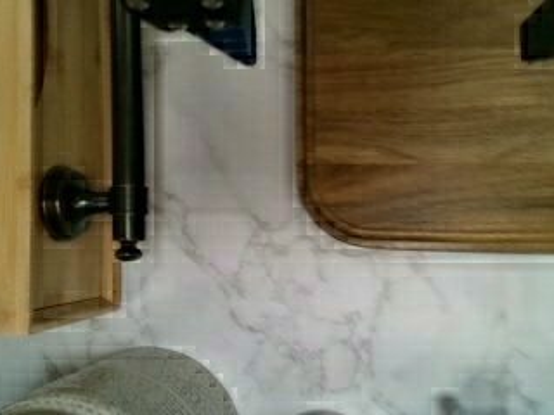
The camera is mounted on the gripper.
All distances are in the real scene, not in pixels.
What distance is there between pixel (224, 180) and pixel (530, 265)? Answer: Approximately 9.5 inches.
does pixel (224, 180) sit further than 8 inches away from the lens
(yes/no) Answer: Yes.
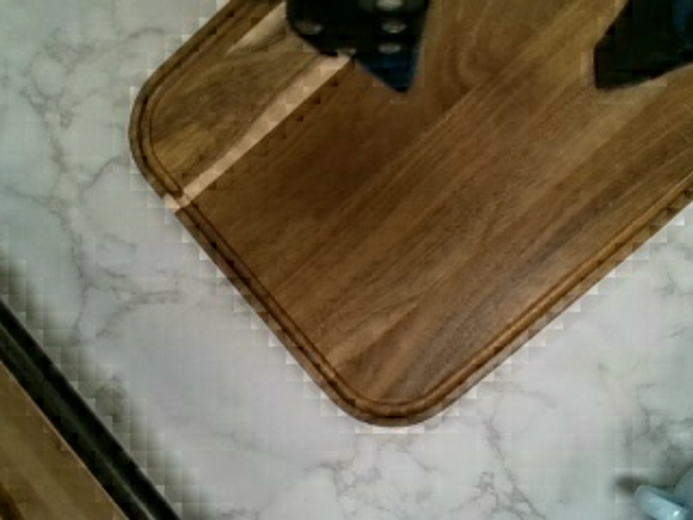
What distance is there between pixel (579, 341) and pixel (429, 406)? Answer: Approximately 4.3 inches.
does pixel (579, 341) sit further than 30 inches away from the lens
(yes/no) Answer: No.
